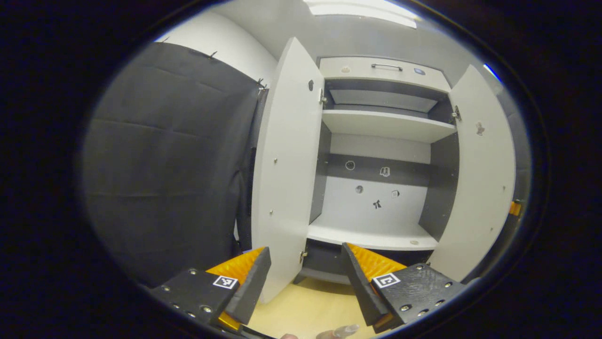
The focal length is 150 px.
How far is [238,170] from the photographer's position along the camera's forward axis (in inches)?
45.50

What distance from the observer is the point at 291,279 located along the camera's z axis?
1.465ft

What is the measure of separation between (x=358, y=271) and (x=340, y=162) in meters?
0.66

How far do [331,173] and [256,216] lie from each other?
54.7 cm

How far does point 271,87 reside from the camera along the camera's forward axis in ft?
0.78

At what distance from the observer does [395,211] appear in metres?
0.62

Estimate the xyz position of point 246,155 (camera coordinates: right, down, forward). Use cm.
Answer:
(-46.3, -15.8, 122.0)

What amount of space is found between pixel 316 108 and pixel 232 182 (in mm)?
946

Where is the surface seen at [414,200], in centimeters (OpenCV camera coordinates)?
(56.8, 16.2, 58.8)

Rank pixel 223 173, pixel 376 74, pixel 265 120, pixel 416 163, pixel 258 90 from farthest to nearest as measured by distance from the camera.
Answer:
pixel 258 90 > pixel 223 173 > pixel 416 163 > pixel 376 74 > pixel 265 120

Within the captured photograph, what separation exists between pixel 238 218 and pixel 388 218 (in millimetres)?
1080

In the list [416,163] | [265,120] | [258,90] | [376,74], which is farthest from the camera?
[258,90]

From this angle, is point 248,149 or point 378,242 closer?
point 378,242

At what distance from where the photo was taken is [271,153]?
0.26 metres

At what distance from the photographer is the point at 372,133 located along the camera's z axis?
23.92 inches

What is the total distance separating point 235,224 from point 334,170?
38.54 inches

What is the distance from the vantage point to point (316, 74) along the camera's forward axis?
0.40m

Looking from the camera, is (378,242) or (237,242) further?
(237,242)

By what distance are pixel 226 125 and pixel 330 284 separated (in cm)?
134.7

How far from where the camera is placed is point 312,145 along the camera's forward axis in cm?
43.1

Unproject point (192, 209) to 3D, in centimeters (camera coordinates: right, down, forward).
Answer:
(-73.5, 29.1, 80.0)

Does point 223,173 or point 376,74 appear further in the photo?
point 223,173

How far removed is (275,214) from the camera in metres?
0.30
